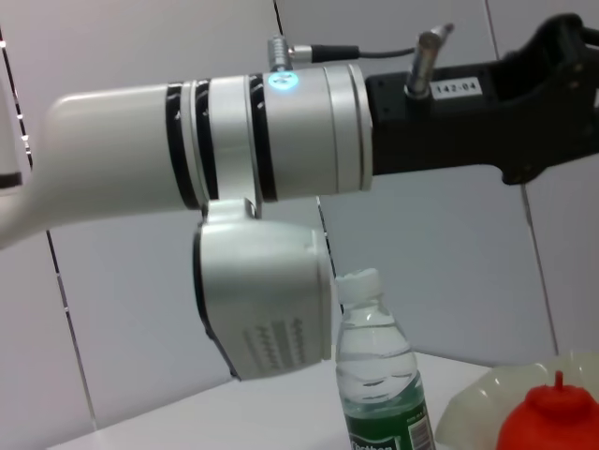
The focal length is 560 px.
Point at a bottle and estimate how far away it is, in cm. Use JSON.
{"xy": [379, 375], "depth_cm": 39.0}
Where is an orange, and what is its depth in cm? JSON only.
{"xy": [552, 423], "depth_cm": 38.5}
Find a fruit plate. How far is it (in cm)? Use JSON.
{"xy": [478, 412], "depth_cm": 45.2}
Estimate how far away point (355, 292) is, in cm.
39.7
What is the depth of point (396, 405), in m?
0.39
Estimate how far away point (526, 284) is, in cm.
60.4
